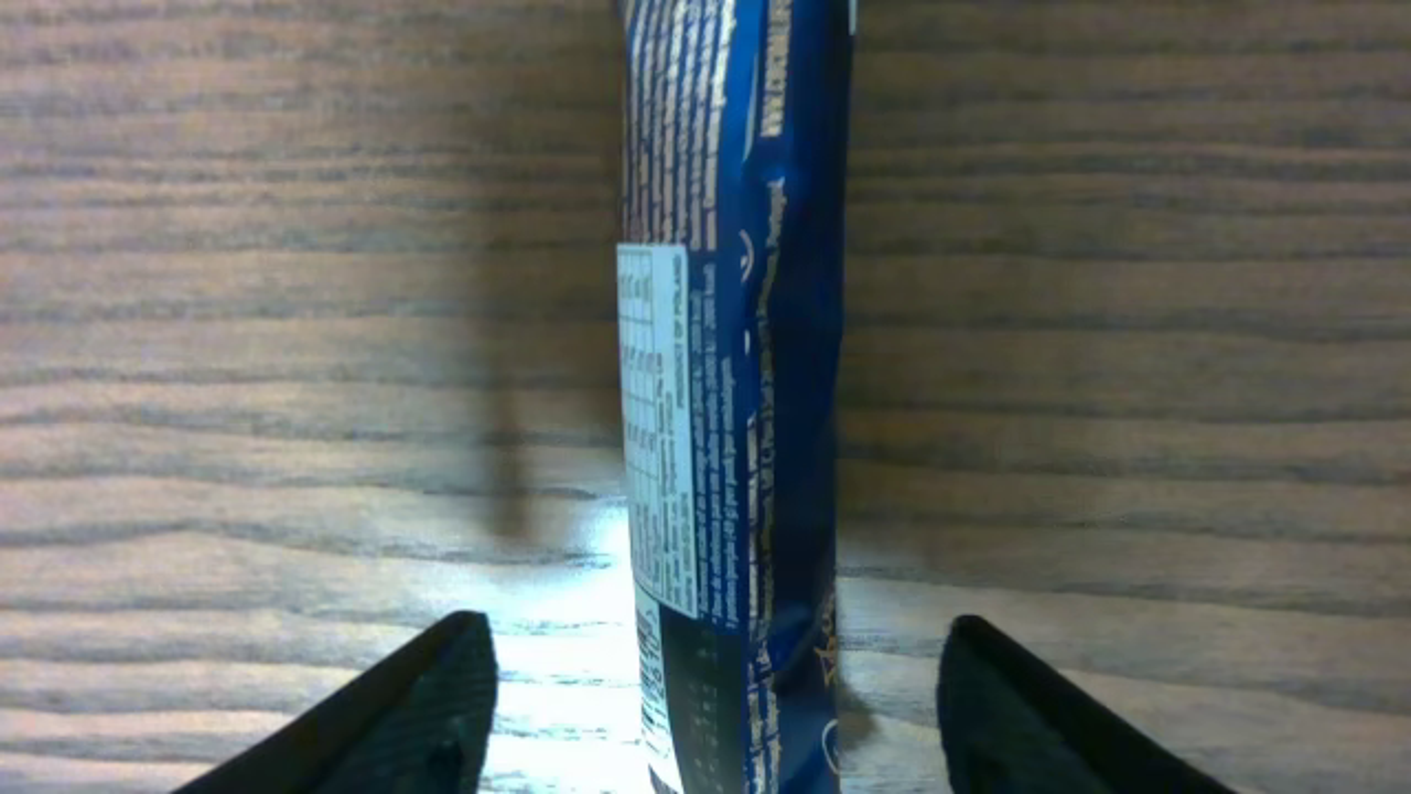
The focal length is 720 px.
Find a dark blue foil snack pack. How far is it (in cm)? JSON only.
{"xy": [737, 62], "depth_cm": 6.7}
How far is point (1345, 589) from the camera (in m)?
0.109
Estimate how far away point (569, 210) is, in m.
0.100
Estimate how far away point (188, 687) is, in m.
0.123
